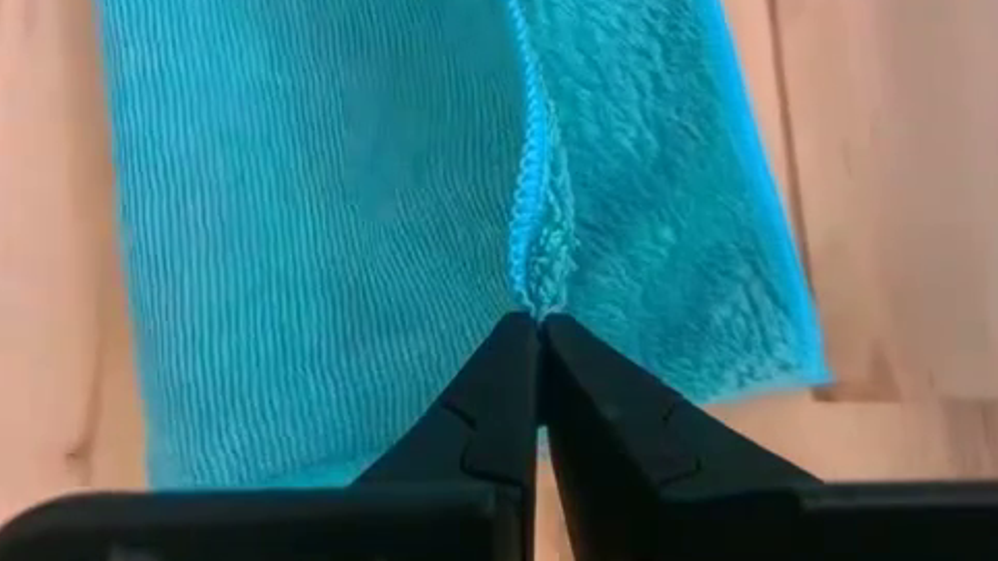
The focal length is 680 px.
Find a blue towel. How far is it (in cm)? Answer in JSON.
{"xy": [435, 139], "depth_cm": 16.7}
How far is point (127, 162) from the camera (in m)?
0.18
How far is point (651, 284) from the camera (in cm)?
14.9
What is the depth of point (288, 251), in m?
0.17
